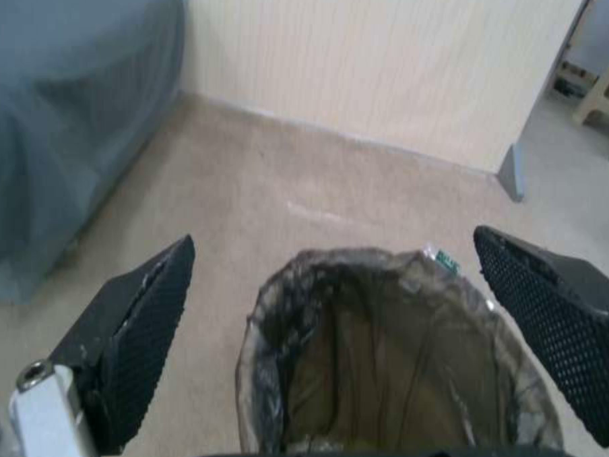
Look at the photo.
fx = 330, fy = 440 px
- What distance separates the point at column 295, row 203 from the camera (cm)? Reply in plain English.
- The point at column 295, row 203 appears at a camera distance of 86.0 cm.
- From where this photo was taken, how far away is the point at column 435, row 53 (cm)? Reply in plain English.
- The point at column 435, row 53 is at a depth of 106.1 cm.
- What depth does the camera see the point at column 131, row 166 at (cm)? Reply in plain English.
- Looking through the camera, the point at column 131, row 166 is about 81.1 cm away.
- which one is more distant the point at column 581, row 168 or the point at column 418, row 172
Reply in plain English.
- In this photo, of the point at column 581, row 168 and the point at column 418, row 172, the more distant one is the point at column 581, row 168.
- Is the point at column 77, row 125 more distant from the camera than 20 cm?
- Yes.
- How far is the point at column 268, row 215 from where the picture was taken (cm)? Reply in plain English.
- In this image, the depth of the point at column 268, row 215 is roughly 80.3 cm.
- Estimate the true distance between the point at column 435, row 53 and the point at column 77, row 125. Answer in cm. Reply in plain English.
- The straight-line distance between the point at column 435, row 53 and the point at column 77, row 125 is 101.0 cm.
